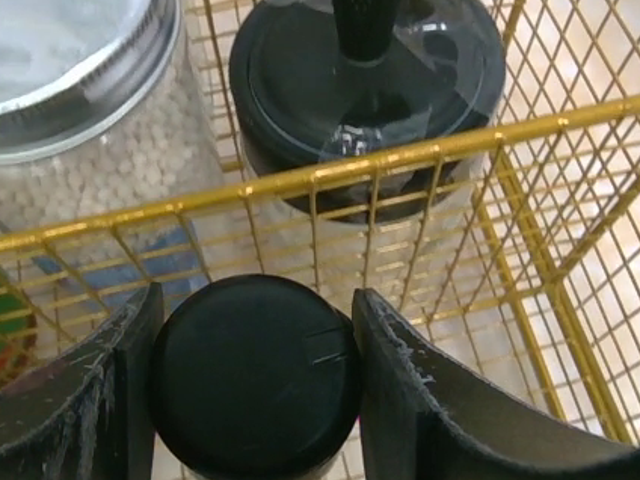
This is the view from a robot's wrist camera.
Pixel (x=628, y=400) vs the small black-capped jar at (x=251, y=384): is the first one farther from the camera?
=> Yes.
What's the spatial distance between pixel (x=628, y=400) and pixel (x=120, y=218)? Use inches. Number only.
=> 8.7
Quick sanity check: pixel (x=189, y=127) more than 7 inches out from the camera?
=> No.
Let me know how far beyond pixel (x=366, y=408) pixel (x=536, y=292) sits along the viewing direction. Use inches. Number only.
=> 5.3
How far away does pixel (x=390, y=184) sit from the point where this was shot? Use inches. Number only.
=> 5.5
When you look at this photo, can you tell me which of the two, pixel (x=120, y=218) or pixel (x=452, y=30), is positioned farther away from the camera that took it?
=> pixel (x=452, y=30)
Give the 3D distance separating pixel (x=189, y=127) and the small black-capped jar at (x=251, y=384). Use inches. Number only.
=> 2.1
